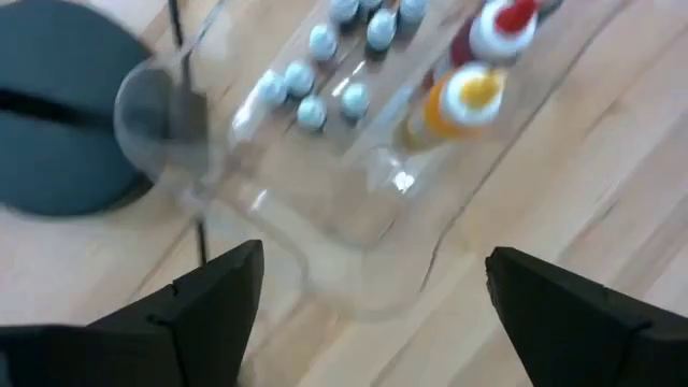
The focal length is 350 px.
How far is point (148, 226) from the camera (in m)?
0.273
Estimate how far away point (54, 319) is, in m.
0.275
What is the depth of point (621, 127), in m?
0.271
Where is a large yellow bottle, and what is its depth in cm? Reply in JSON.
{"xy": [457, 109], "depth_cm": 16.6}
